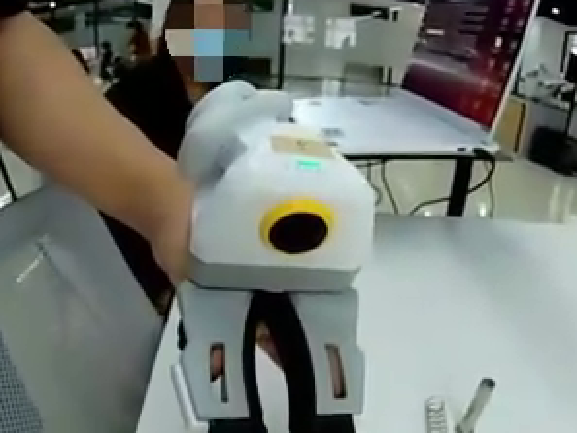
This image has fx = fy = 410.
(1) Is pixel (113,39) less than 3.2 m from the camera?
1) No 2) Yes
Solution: 1) No
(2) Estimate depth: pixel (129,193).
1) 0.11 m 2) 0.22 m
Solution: 2) 0.22 m
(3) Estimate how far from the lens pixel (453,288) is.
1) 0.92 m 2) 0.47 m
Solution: 2) 0.47 m
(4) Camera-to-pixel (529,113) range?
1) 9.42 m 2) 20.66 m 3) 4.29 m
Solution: 3) 4.29 m
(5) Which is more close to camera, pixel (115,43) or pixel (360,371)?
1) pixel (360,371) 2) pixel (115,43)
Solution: 1) pixel (360,371)
